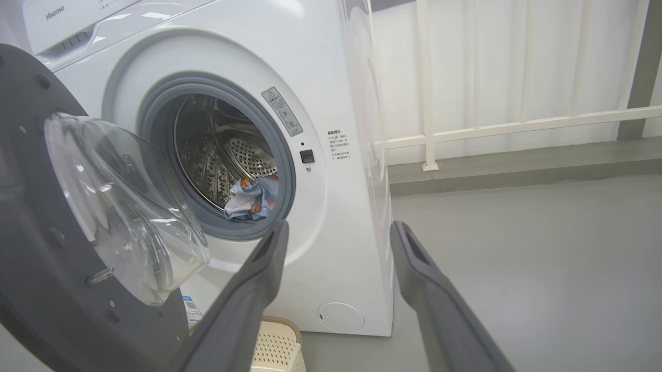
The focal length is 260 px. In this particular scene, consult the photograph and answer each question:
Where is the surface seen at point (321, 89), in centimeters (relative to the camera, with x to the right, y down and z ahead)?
(-1.3, -13.2, 35.1)

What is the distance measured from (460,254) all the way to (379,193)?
1.261 feet

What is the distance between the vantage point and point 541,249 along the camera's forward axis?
0.671 m

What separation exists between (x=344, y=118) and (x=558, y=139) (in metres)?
1.130

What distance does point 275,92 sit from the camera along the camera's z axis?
0.383 m

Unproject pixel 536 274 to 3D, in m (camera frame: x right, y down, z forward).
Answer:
(0.494, 0.213, 0.606)

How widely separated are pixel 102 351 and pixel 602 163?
1.329 metres

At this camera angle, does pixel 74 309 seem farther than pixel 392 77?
No

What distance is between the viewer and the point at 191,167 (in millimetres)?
610

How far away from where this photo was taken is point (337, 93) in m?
0.348

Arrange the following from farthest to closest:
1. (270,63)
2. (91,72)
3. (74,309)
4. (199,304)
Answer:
(199,304) > (91,72) > (270,63) > (74,309)

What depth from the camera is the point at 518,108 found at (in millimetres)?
985

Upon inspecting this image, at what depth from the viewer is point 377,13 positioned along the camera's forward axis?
0.937m

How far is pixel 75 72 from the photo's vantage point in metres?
0.435

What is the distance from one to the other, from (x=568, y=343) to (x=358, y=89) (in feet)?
1.934

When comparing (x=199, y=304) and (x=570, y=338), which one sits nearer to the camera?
(x=570, y=338)

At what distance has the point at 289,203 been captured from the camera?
47.0 cm
